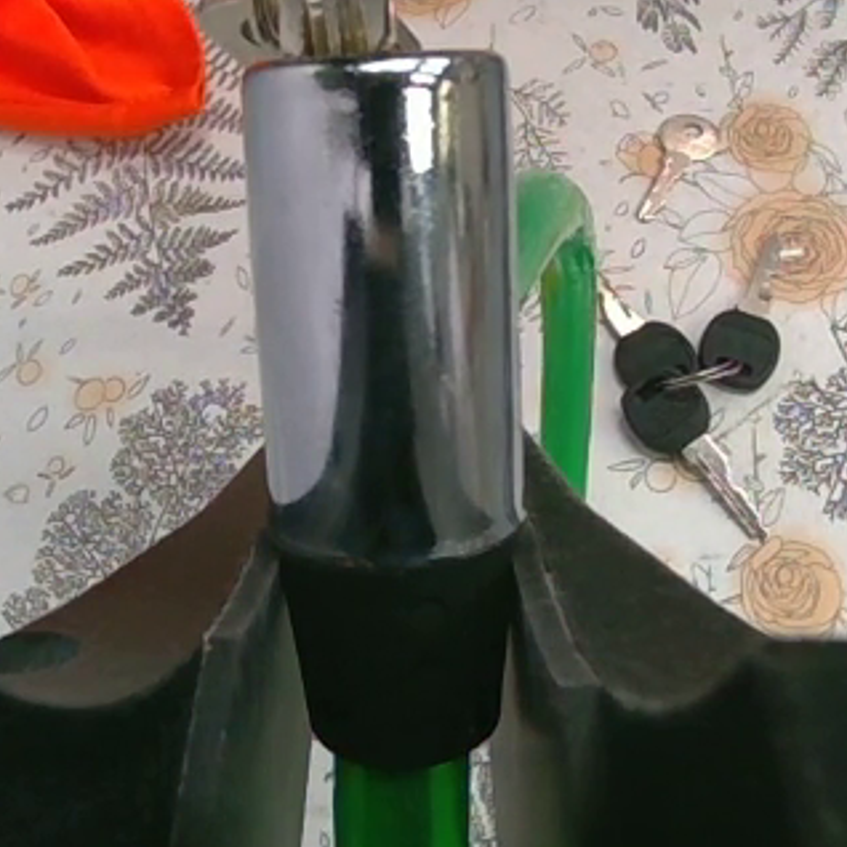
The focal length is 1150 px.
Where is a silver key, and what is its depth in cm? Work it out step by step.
Pixel: (704, 459)
Edge pixels: (692, 442), (764, 524)
Apparent size = √((764 − 692)² + (524 − 442)²) = 109 px
Actual size ≈ 2.9 cm
Depth = focal length × actual size ÷ apparent size = 1150 × 2.9 ÷ 109 = 30.6 cm
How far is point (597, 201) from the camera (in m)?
0.369
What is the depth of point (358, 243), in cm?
8.6
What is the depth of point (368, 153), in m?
0.084
